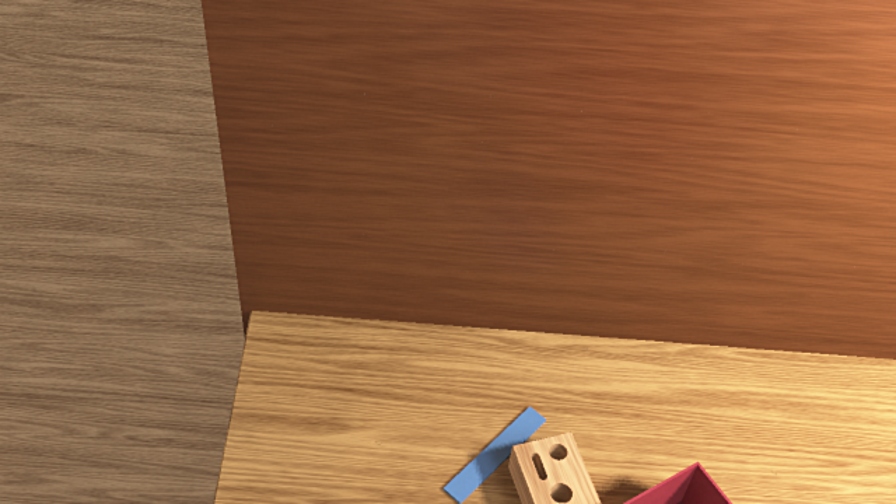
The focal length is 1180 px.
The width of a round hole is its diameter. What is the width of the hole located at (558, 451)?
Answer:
about 0.7 inches
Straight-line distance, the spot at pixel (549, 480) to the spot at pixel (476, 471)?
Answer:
about 3.1 inches
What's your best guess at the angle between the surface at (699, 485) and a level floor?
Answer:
about 90 degrees
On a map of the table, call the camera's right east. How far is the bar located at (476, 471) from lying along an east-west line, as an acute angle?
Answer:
about 47 degrees
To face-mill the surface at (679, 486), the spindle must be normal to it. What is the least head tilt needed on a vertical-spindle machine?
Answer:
about 90 degrees
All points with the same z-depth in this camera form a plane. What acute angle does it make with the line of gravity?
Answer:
about 51 degrees
